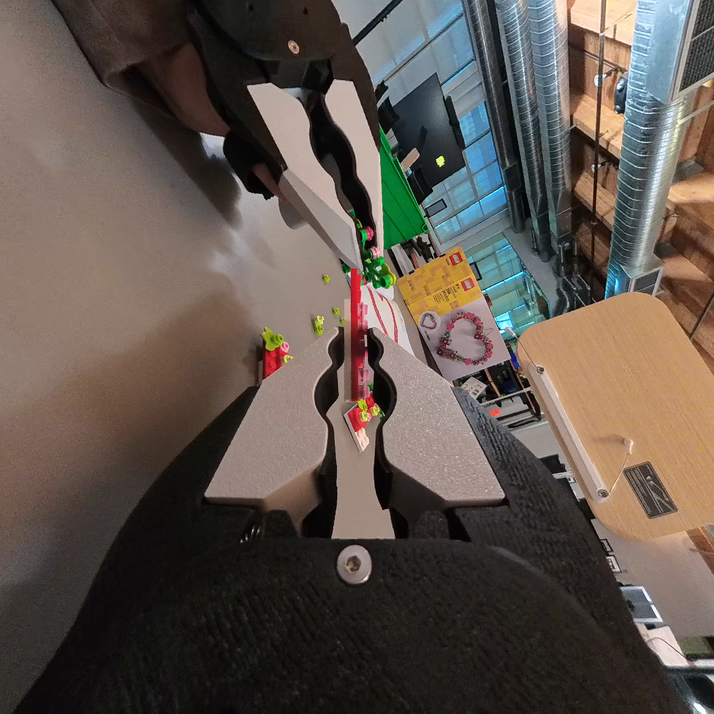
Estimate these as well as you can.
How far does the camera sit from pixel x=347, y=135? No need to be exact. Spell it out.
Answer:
seventeen centimetres
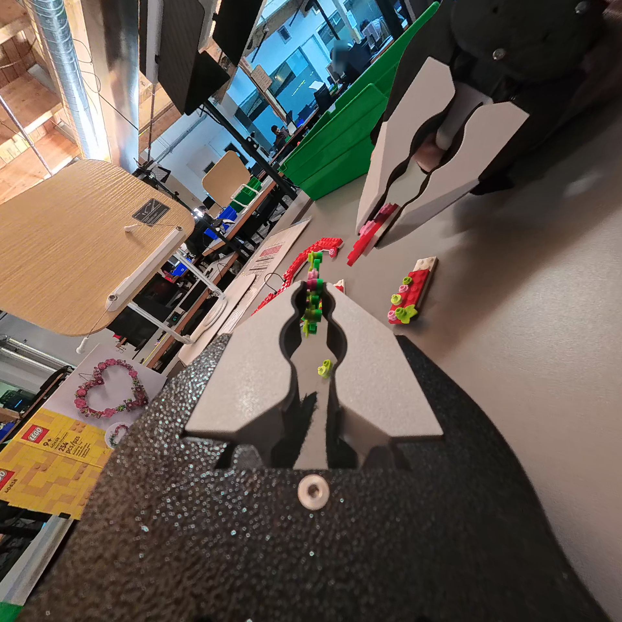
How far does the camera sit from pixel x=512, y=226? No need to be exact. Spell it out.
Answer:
seventeen centimetres
